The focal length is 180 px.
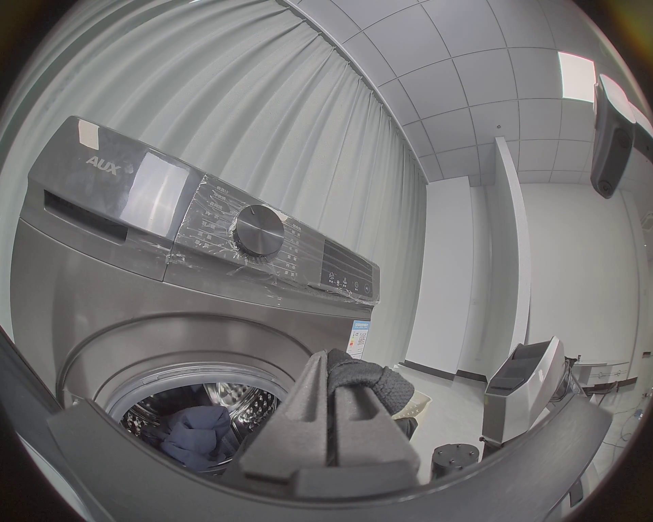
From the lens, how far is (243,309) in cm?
18.8

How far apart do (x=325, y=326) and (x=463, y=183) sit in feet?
10.681

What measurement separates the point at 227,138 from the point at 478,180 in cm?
342.1

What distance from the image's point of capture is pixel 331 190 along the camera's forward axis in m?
1.049

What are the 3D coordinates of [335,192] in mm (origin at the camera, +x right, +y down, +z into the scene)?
(57, -436, 1075)

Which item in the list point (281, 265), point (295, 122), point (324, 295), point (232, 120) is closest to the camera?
point (281, 265)

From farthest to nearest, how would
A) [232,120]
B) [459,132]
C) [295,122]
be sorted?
[459,132]
[295,122]
[232,120]

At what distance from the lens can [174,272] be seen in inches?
5.41

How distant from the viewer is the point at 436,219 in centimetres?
241.2

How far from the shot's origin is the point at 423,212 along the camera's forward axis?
2.455 meters

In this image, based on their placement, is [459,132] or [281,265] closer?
[281,265]

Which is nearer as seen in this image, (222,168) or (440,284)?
(222,168)

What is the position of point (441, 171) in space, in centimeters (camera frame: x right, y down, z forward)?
(185.7, -144.5, 236.1)

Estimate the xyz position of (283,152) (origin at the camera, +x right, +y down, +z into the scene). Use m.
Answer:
(-0.225, -0.573, 0.825)

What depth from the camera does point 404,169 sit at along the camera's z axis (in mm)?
1937

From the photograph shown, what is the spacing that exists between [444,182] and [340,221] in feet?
8.320

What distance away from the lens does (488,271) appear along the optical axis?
190.9 centimetres

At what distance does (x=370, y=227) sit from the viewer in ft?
4.407

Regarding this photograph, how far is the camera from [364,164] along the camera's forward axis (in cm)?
129.0

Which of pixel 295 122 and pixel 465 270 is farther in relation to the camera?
pixel 465 270

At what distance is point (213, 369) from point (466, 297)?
2654mm

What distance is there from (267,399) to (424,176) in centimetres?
332.5

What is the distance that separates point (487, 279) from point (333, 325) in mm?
2721
